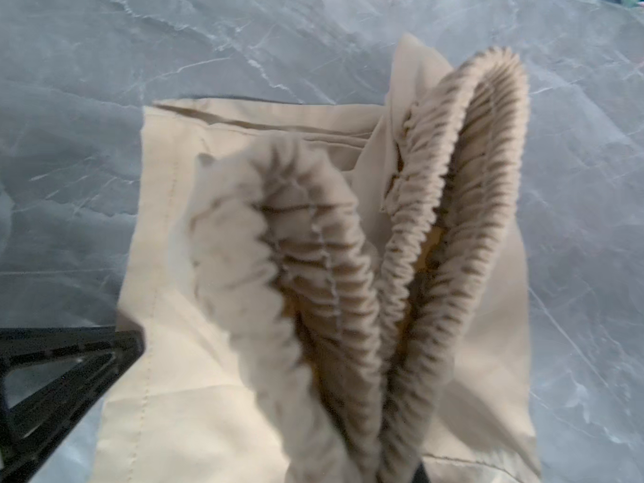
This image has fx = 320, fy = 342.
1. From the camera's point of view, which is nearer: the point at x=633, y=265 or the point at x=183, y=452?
The point at x=183, y=452.
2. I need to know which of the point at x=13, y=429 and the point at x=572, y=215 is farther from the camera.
The point at x=572, y=215.
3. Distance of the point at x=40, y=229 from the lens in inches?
Roughly 9.5 inches.
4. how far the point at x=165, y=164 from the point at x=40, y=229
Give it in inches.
Roughly 3.5 inches.
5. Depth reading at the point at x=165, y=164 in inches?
Roughly 9.7 inches.
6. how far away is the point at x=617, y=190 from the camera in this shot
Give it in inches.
Roughly 10.5 inches.
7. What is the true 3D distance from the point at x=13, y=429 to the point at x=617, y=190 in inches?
Roughly 17.4 inches.
